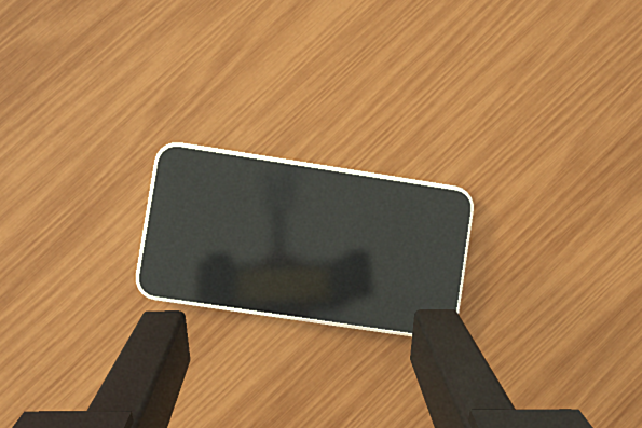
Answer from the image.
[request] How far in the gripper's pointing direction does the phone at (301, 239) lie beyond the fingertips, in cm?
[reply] About 6.1 cm along the axis.
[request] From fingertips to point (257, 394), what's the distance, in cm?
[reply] 8.3 cm in a straight line.
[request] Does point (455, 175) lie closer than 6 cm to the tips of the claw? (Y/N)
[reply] N
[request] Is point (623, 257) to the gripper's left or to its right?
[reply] Point (623, 257)? right.
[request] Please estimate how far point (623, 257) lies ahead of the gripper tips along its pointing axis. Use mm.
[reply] It's 72 mm.
